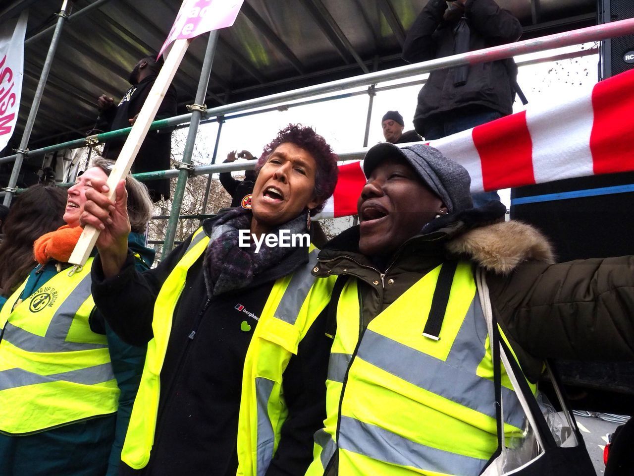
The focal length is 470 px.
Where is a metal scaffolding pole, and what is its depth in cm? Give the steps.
Location: (189, 144)
Edge pixels: (165, 254), (214, 29)
Apparent size = √((214 - 165)² + (254 - 29)²) = 230 px
Actual size ≈ 109.5 cm
Distance from the camera = focal length · actual size / apparent size = 470 · 109.5 / 230 = 223.8 cm
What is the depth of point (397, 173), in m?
1.438
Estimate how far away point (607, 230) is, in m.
1.471
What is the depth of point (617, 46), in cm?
172.4
